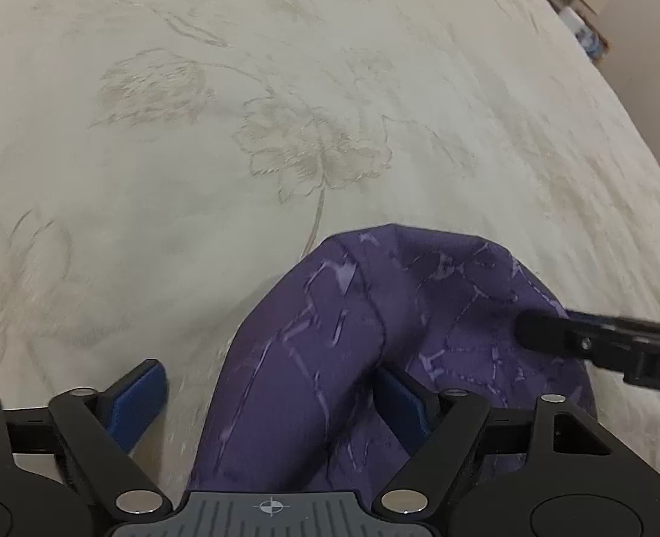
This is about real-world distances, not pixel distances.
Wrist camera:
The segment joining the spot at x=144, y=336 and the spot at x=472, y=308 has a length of 5.2 inches.
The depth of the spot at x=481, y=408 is 3.7 inches.
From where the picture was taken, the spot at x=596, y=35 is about 51.1 inches away.
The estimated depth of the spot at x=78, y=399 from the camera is 3.4 inches.
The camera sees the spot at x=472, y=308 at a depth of 7.4 inches.
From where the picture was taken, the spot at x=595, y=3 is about 45.0 inches away.
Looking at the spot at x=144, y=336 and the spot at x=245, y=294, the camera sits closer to the spot at x=144, y=336.
